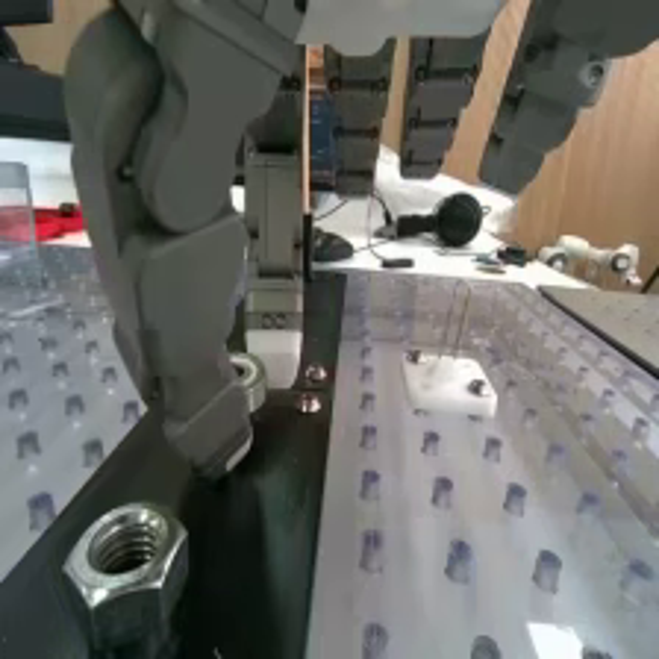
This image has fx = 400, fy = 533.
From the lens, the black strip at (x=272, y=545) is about 4.0in away.
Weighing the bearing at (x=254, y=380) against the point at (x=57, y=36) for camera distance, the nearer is the bearing at (x=254, y=380).
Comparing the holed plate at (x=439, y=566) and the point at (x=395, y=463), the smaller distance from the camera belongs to the holed plate at (x=439, y=566).
